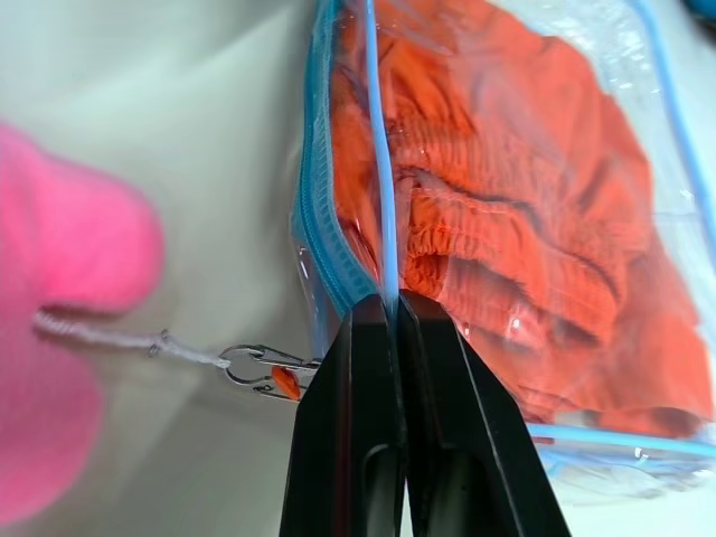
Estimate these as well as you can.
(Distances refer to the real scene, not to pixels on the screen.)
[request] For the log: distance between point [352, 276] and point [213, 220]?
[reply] 6.0 centimetres
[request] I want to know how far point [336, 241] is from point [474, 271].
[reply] 4.3 centimetres
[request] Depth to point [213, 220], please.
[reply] 13.7 centimetres
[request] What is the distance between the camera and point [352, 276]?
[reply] 9.9 centimetres
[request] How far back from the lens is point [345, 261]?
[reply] 10.2 centimetres
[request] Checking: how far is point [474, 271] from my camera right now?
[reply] 12.3 centimetres
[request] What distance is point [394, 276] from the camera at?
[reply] 9.6 centimetres
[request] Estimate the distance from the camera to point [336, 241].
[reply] 10.5 centimetres
